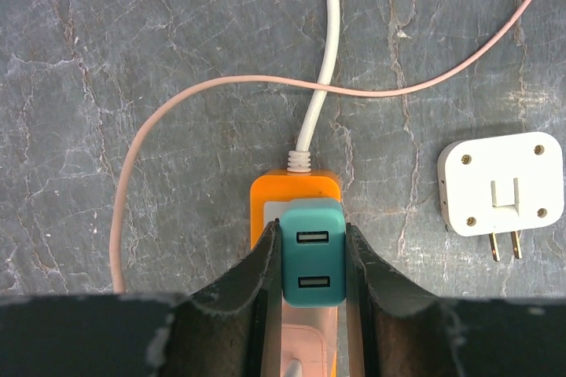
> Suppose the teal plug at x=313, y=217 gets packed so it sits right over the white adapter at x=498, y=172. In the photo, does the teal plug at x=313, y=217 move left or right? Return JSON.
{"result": "right"}
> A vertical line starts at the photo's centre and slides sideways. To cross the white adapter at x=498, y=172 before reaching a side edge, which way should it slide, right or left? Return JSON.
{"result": "right"}
